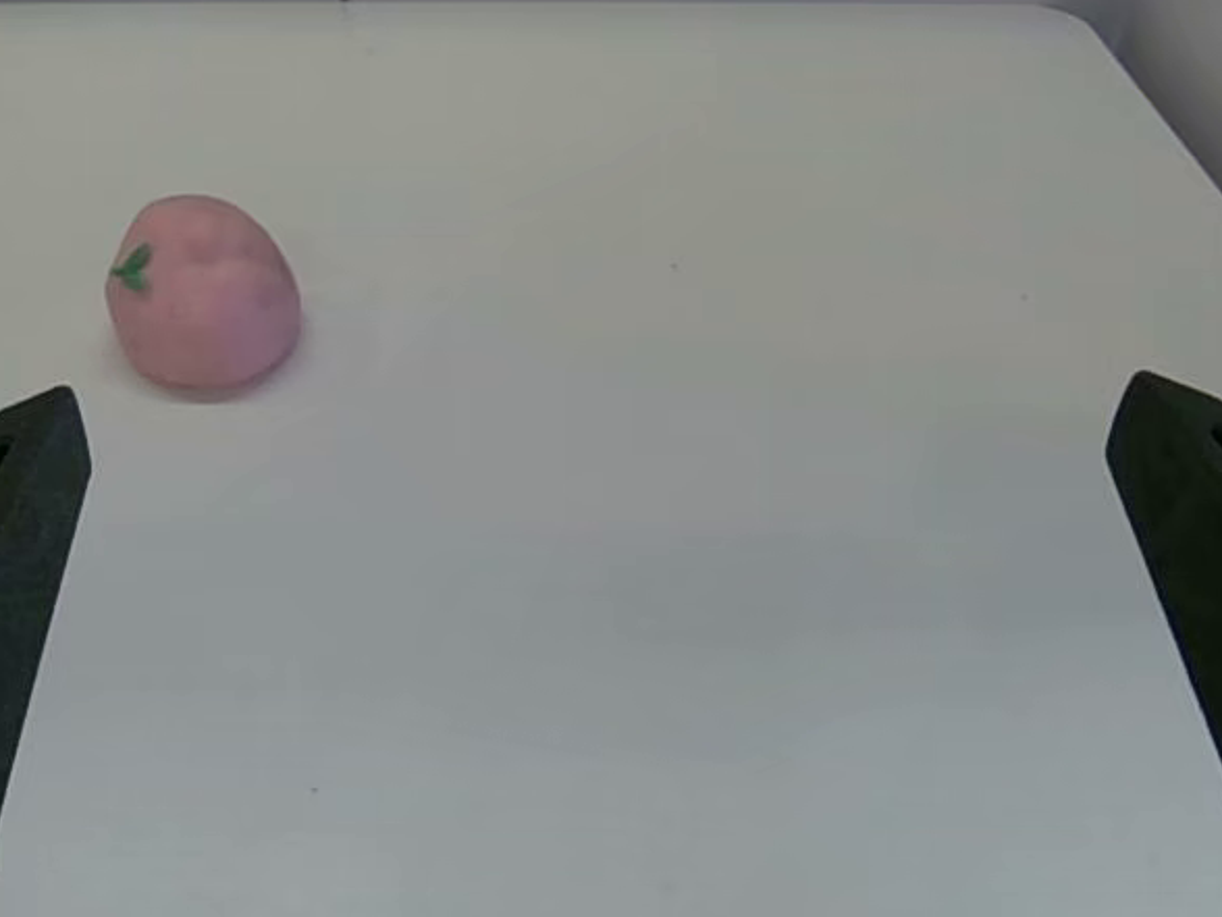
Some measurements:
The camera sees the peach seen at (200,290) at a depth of 40.6 cm.
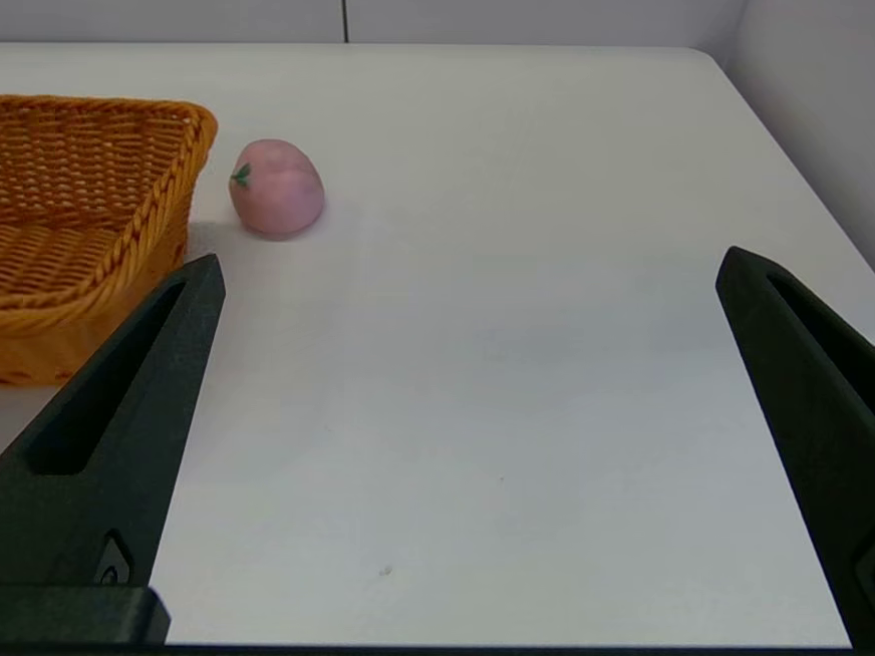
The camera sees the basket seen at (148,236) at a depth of 31.5 cm.
